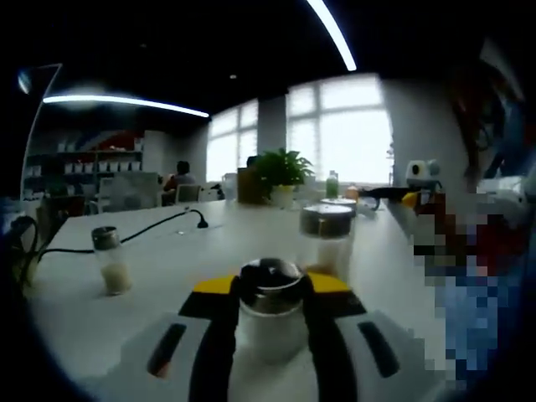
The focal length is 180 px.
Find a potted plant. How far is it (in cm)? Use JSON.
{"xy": [281, 171], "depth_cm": 107.2}
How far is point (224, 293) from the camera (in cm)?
7.8
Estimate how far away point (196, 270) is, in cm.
26.2
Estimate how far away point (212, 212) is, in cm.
84.5
